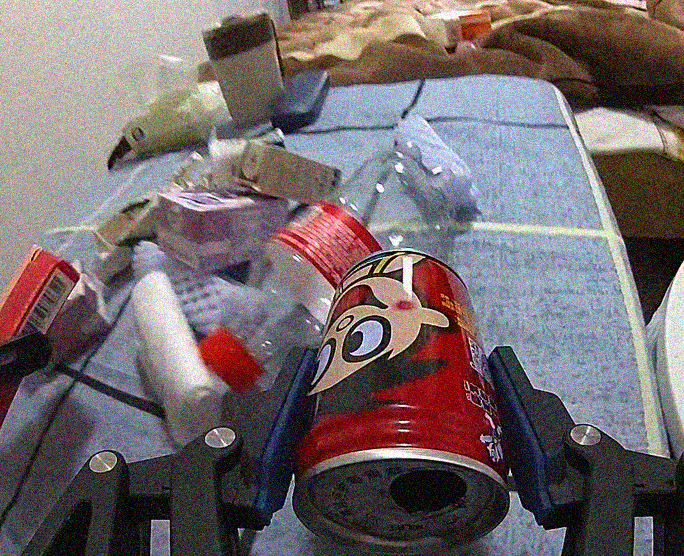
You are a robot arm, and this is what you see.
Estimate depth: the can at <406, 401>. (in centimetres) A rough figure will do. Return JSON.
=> {"answer_cm": 8}
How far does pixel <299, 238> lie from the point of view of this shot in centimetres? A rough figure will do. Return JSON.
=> {"answer_cm": 18}
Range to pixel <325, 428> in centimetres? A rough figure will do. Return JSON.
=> {"answer_cm": 9}
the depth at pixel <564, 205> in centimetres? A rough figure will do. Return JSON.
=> {"answer_cm": 23}
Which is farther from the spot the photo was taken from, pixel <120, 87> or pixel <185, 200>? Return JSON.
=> {"answer": "pixel <120, 87>"}
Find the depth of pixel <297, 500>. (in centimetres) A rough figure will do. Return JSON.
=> {"answer_cm": 8}
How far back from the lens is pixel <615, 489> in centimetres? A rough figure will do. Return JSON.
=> {"answer_cm": 6}
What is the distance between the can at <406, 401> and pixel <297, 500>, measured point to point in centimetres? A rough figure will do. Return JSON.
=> {"answer_cm": 3}
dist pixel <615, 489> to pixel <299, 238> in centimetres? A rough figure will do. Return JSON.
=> {"answer_cm": 15}
